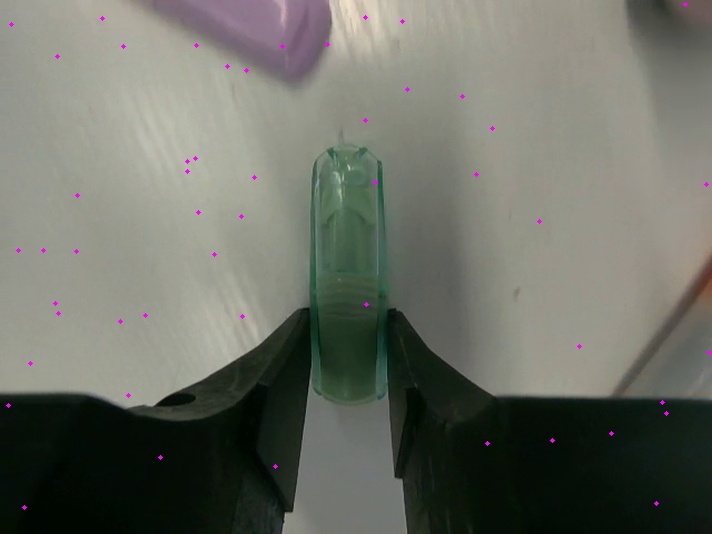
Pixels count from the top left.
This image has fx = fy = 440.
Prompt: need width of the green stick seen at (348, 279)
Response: 23 millimeters

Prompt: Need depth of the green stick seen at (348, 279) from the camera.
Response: 133 millimeters

